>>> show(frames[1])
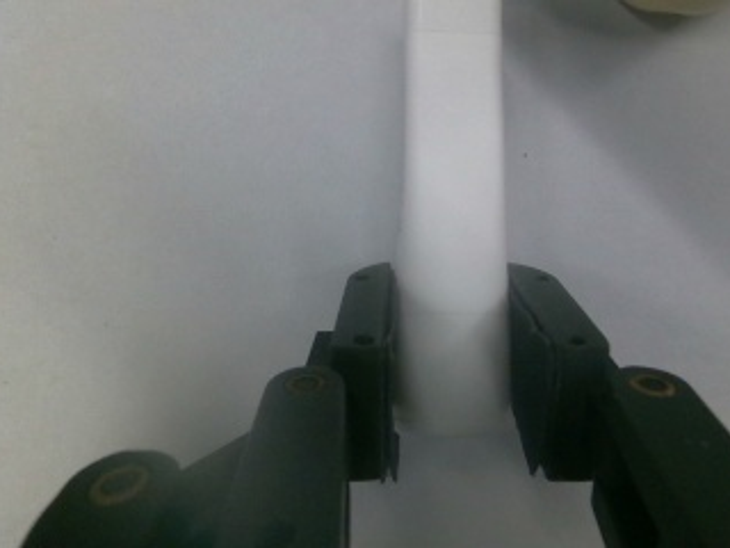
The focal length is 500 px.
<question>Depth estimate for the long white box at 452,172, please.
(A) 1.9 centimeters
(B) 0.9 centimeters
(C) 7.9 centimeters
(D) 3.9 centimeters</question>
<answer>C</answer>
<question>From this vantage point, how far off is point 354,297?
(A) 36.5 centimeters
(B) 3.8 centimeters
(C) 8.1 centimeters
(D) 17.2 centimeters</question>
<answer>C</answer>
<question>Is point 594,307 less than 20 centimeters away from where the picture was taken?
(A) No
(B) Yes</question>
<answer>B</answer>
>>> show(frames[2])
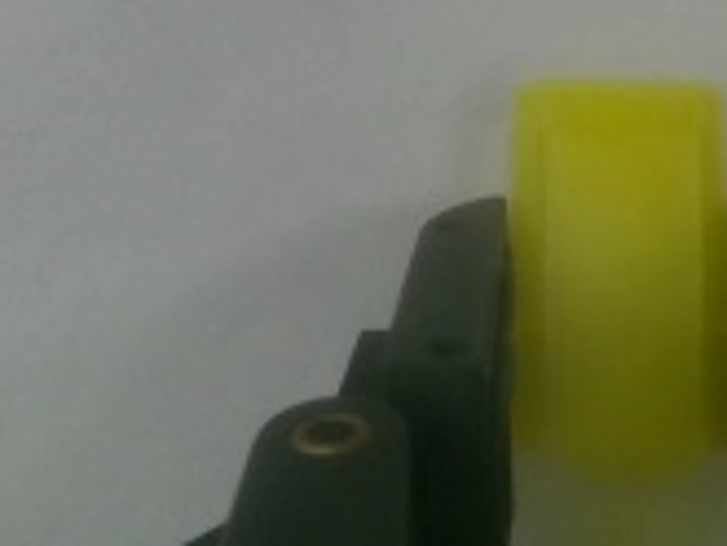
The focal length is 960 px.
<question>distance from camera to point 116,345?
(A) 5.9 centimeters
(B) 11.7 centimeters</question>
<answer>B</answer>
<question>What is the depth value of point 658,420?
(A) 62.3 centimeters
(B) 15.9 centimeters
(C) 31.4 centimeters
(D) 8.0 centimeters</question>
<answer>D</answer>
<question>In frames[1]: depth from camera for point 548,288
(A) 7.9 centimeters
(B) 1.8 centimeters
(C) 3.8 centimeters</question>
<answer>A</answer>
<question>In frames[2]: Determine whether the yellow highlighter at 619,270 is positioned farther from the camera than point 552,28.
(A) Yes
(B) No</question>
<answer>B</answer>
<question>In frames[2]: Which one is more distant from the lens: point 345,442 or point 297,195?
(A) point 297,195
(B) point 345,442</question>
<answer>A</answer>
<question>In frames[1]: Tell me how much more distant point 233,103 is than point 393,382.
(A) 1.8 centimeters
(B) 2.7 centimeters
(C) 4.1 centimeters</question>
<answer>C</answer>
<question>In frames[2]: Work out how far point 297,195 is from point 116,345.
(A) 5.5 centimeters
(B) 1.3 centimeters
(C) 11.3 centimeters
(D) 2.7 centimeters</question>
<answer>D</answer>
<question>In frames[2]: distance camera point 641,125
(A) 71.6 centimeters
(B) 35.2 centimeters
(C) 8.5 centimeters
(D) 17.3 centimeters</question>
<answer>C</answer>
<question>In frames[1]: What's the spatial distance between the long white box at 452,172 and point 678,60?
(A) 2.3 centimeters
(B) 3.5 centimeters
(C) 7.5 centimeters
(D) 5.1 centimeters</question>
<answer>C</answer>
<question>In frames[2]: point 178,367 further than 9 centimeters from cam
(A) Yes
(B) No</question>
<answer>A</answer>
